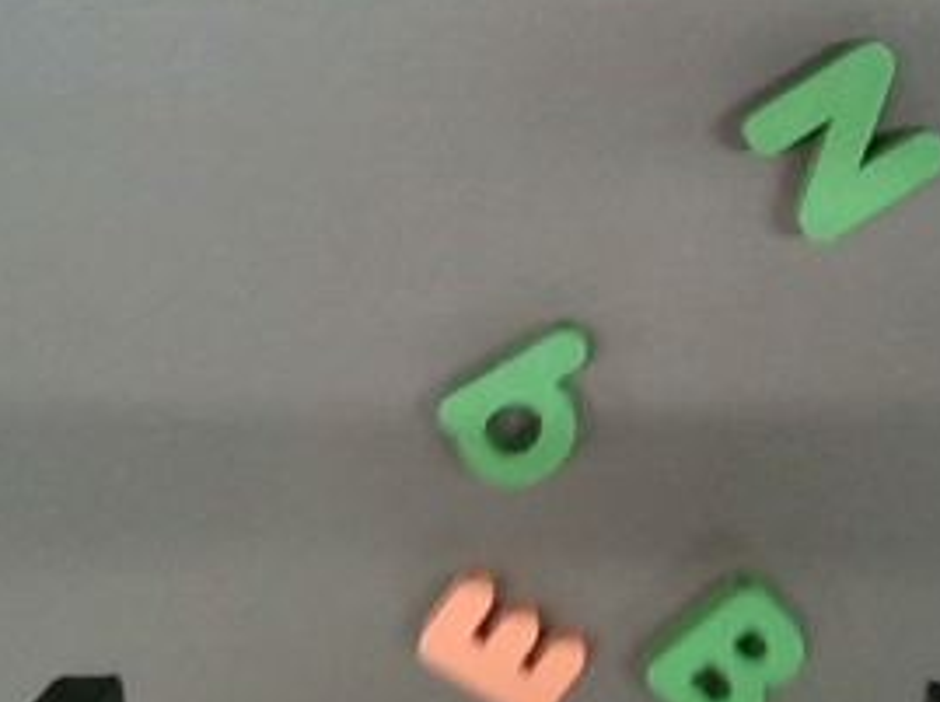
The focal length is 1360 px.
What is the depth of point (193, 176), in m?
0.263
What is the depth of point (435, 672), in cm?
28.8
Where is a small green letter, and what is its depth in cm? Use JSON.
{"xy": [508, 424], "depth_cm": 27.6}
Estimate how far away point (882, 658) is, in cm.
29.3
